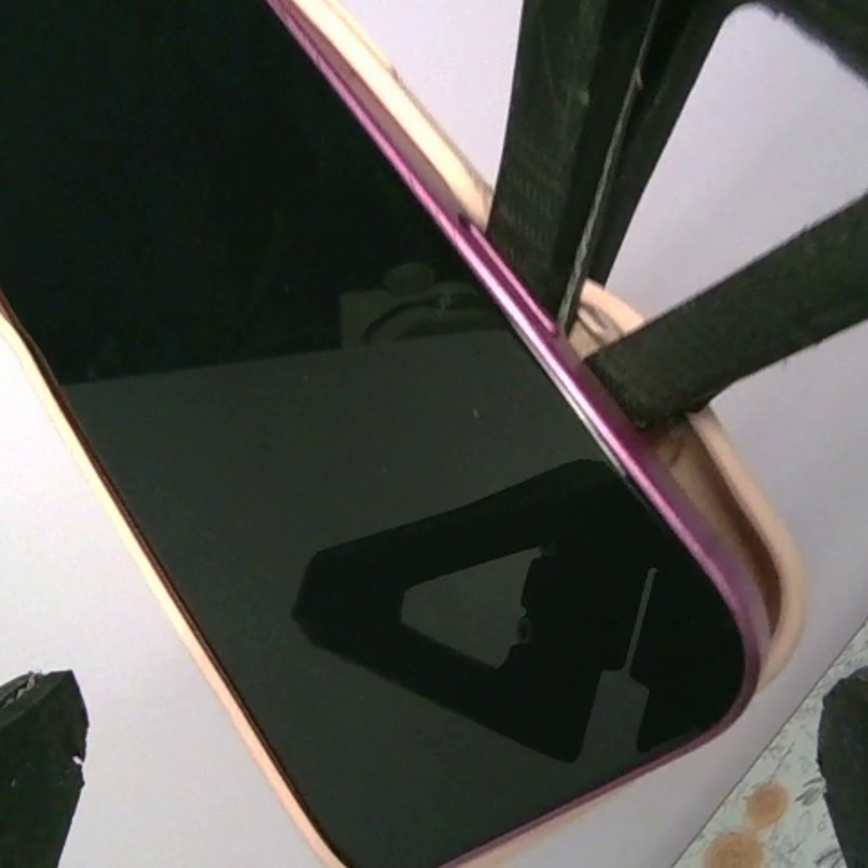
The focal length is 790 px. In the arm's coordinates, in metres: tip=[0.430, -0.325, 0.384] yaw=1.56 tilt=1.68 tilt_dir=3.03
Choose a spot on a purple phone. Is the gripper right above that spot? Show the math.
Purple phone: at (467, 597)
Going straight down, the gripper lands at: (506, 770)
Gap right in the picture ≈ 0.010 m (as if seen from straight overhead; perspective puts the point's pixel left of the landing spot)
Gap up in the picture ≈ 0.007 m
Picture right, in the arm's axes = (cos(yaw), sin(yaw)) = (cos(1.56), sin(1.56)) = (0.011, 1.000)
Picture up, in the arm's axes = (-sin(yaw), cos(yaw)) = (-1.000, 0.011)
Move = gap right · picture right + gap up · picture up = 0.010 · (0.011, 1.000) + 0.007 · (-1.000, 0.011) = (-0.007, 0.010) m
Target = tip + move = (0.430, -0.325) + (-0.007, 0.010) = (0.423, -0.315) m
Distance to move = √((-0.007)² + 0.010²) = 0.012 m
Lined up (within 0.02 m)? 0.012 < 0.02, so yes
